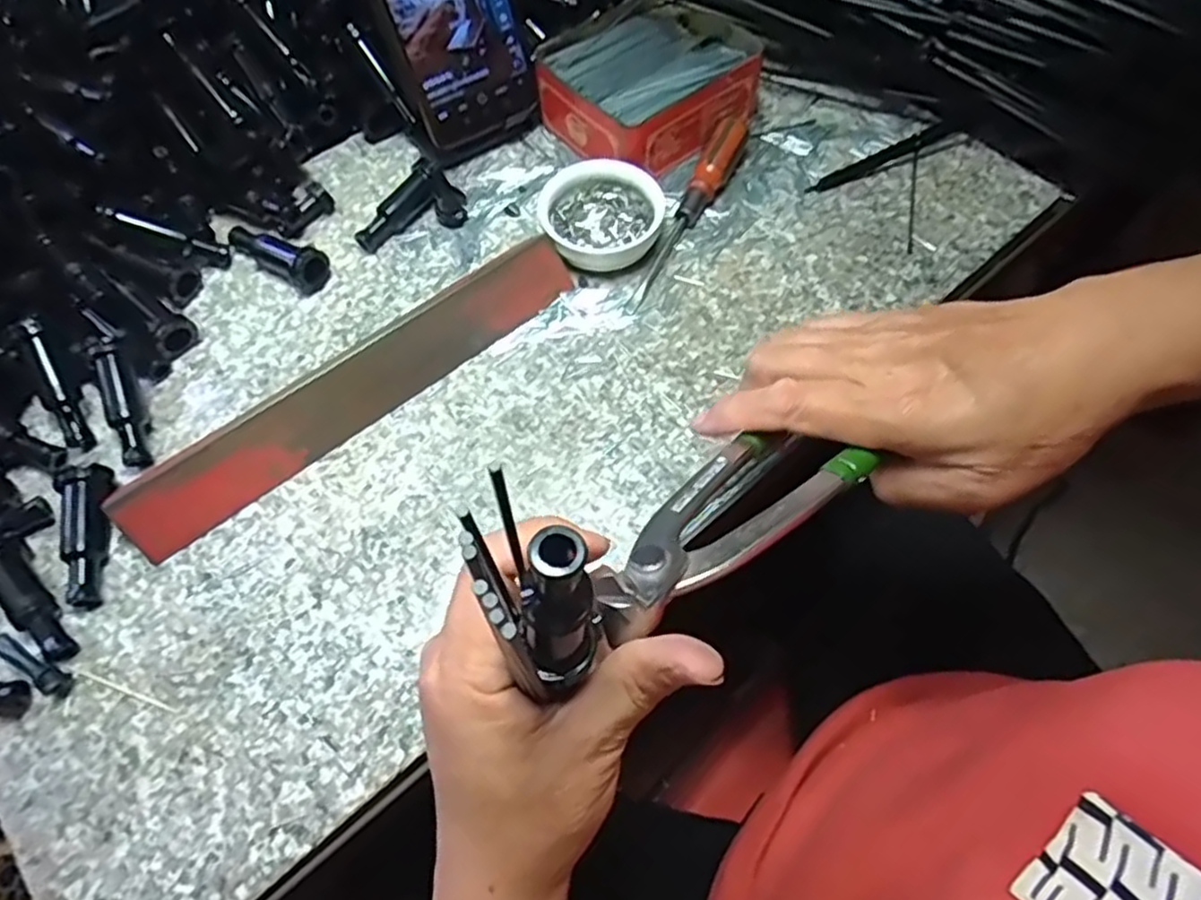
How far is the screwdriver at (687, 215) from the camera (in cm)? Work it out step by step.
Opposite edges: (732, 115), (634, 311)
Real size across the line of sight ~ 13.2 cm
Size in pixels = sqrt((732 - 634)**2 + (311 - 115)**2) = 219 px
Focal length ~ 720 px
Depth = focal length * real size / size in pixels = 720 * 13.2 / 219 = 43.4 cm
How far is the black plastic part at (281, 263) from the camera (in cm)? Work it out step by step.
Opposite edges: (234, 226), (326, 284)
Real size across the line of sight ~ 6.4 cm
Size in pixels = sqrt((326 - 234)**2 + (284 - 226)**2) = 109 px
Depth = focal length * real size / size in pixels = 720 * 6.4 / 109 = 42.3 cm
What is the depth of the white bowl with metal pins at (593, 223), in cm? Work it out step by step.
Opposite edges: (536, 214), (665, 214)
Real size across the line of sight ~ 7.7 cm
Size in pixels = 665 - 536 = 129 px
Depth = focal length * real size / size in pixels = 720 * 7.7 / 129 = 43.0 cm
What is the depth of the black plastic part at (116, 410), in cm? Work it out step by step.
Opposite edges: (102, 337), (142, 469)
Real size across the line of sight ~ 7.0 cm
Size in pixels = sqrt((142 - 102)**2 + (469 - 337)**2) = 138 px
Depth = focal length * real size / size in pixels = 720 * 7.0 / 138 = 36.5 cm
